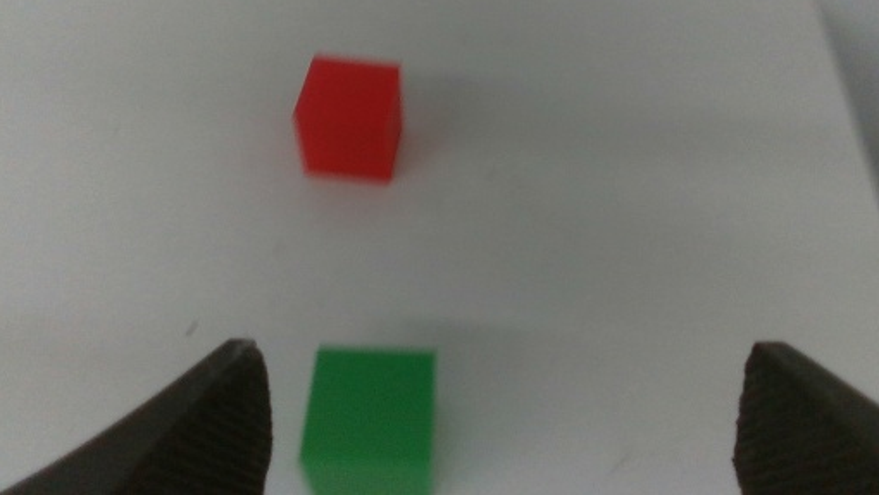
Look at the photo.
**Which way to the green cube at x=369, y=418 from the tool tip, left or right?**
Should be left.

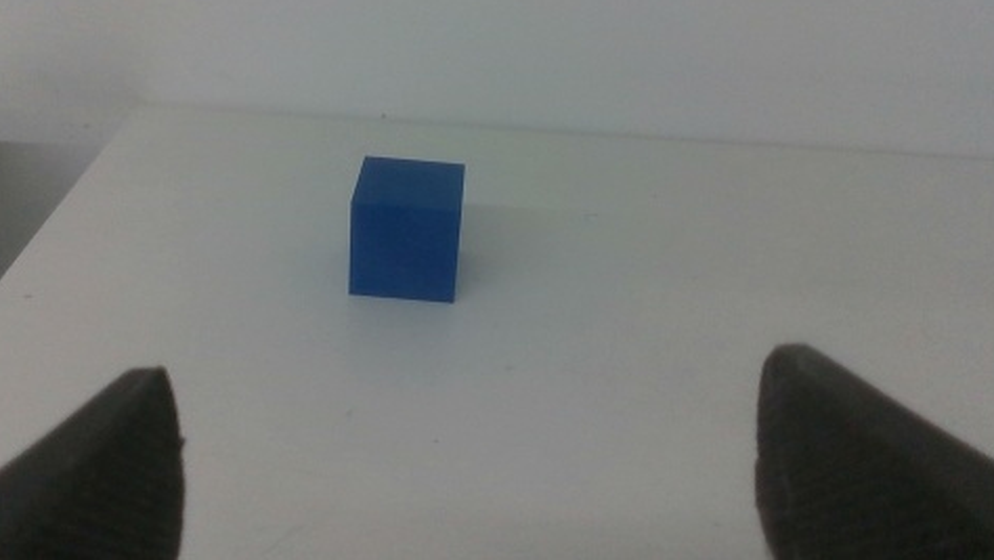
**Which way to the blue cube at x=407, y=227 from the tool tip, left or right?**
Should be left.

